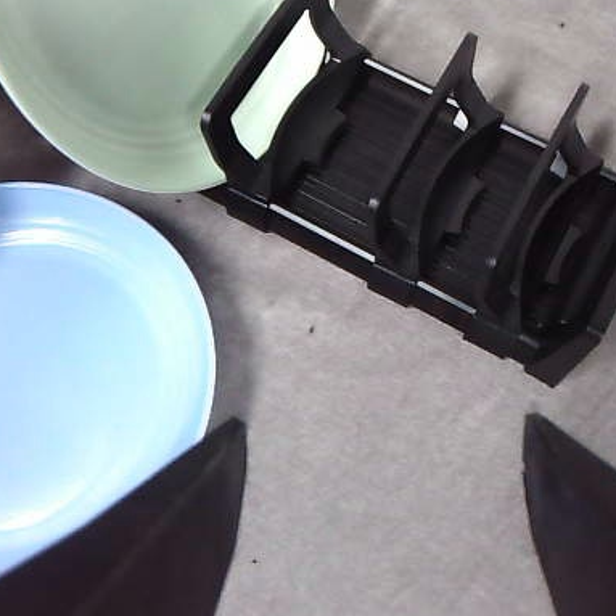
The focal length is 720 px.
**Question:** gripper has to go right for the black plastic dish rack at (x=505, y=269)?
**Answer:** yes

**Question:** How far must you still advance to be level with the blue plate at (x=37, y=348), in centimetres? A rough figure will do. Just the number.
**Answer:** 20

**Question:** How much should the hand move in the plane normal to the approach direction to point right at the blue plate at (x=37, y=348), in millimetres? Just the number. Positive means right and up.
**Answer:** (-160, -86)

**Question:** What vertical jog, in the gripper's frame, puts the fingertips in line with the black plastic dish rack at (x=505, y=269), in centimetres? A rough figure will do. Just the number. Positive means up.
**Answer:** -4

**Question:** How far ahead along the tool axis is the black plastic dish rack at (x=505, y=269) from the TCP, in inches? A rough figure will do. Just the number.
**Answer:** 7

